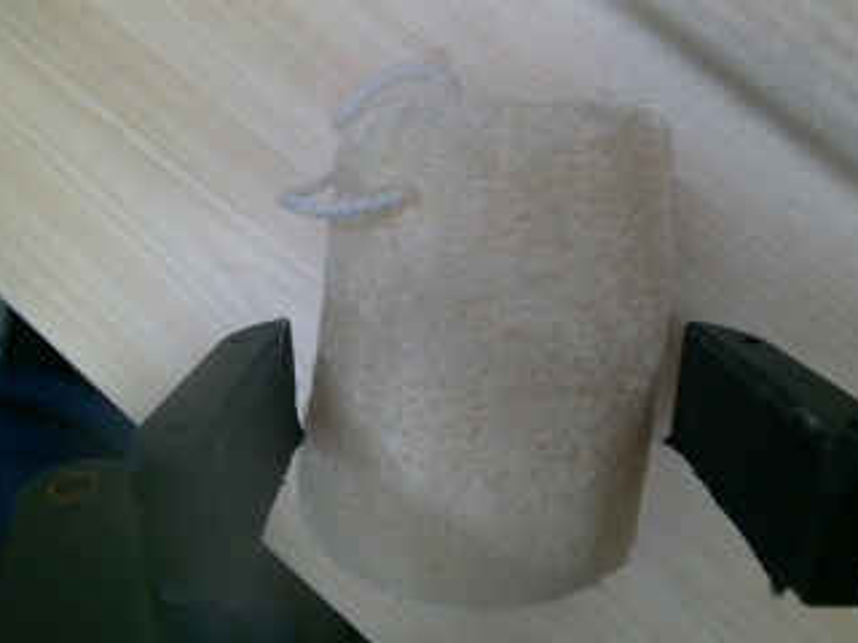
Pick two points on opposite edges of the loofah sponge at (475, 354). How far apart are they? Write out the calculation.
Actual size ≈ 6.1 cm
Opposite edges: (475, 100), (475, 606)
Size in the image = 606 - 100 = 506 px
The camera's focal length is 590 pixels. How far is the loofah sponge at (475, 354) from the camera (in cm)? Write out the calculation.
Distance = focal length × actual size / size in the image = 590 × 6.1 / 506 = 7.1 cm
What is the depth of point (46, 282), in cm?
19.8
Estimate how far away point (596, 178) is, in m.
0.065
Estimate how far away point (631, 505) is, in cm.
7.7
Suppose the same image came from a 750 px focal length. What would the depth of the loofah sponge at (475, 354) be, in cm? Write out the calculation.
Distance = focal length × actual size / size in the image = 750 × 6.1 / 506 = 9.0 cm
